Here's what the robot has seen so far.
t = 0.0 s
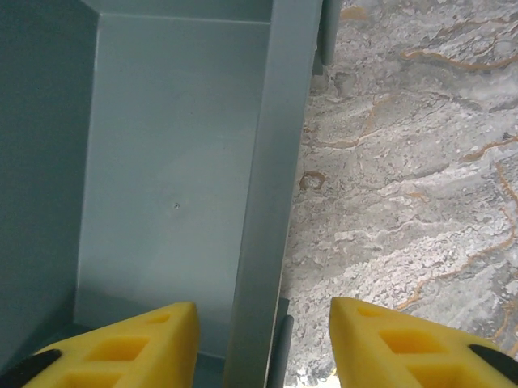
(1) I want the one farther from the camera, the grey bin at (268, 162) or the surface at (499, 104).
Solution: The surface at (499, 104).
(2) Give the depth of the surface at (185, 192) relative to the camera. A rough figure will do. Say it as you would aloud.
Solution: Nineteen centimetres.
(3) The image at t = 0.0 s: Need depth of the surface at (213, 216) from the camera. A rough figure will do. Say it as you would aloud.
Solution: Nineteen centimetres.
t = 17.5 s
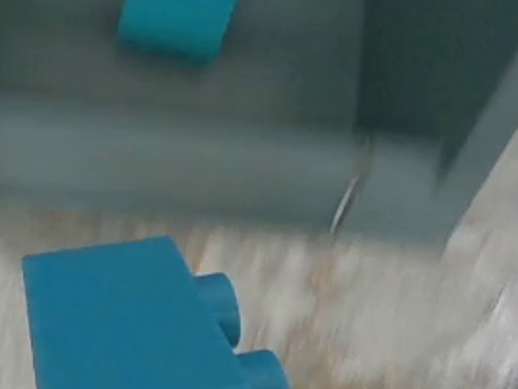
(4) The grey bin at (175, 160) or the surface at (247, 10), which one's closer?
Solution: The grey bin at (175, 160).
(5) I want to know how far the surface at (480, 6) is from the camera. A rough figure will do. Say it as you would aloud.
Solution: Nineteen centimetres.
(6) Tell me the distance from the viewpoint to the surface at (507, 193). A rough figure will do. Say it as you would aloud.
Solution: Twenty-seven centimetres.
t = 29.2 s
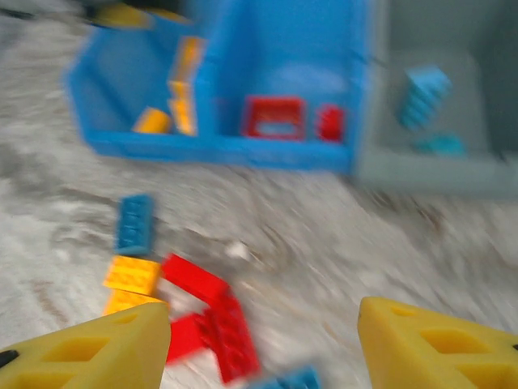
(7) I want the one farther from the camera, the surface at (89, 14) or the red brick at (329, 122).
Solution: The red brick at (329, 122).
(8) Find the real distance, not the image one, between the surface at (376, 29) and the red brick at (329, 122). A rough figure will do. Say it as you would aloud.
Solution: Ten centimetres.
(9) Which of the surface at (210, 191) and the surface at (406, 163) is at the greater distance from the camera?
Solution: The surface at (210, 191).
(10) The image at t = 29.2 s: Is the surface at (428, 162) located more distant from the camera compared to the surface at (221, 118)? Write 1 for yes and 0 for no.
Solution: 0
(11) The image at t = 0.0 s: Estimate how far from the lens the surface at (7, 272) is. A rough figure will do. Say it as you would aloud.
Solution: Fifteen centimetres.
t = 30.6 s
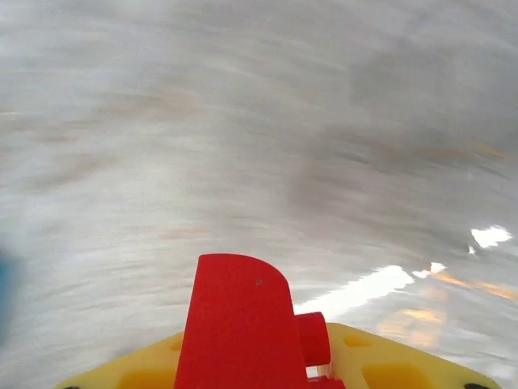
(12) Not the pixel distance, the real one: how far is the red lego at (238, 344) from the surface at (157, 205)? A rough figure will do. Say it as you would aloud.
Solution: Nine centimetres.
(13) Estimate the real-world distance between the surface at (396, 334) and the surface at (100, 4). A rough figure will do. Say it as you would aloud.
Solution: Fifteen centimetres.
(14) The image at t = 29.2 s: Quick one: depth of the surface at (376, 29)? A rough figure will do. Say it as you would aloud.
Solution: Twenty-nine centimetres.
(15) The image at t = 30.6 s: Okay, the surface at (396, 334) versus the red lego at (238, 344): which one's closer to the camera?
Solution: The red lego at (238, 344).
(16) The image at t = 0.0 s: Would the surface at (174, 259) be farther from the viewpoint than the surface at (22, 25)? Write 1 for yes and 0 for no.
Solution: 1
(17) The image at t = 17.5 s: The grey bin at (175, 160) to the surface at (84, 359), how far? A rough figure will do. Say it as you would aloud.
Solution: Eleven centimetres.
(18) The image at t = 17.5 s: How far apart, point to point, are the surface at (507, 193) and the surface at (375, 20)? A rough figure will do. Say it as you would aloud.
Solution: Seven centimetres.
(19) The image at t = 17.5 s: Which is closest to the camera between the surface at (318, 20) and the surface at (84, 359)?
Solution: The surface at (84, 359).
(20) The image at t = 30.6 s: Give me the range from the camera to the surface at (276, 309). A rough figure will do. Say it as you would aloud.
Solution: Seven centimetres.
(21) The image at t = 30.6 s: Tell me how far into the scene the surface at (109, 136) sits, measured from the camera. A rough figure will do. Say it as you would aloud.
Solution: Fifteen centimetres.
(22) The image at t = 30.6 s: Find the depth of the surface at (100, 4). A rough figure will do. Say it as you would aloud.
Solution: Thirteen centimetres.
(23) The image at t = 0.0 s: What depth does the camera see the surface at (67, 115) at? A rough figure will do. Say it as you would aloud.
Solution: Eighteen centimetres.
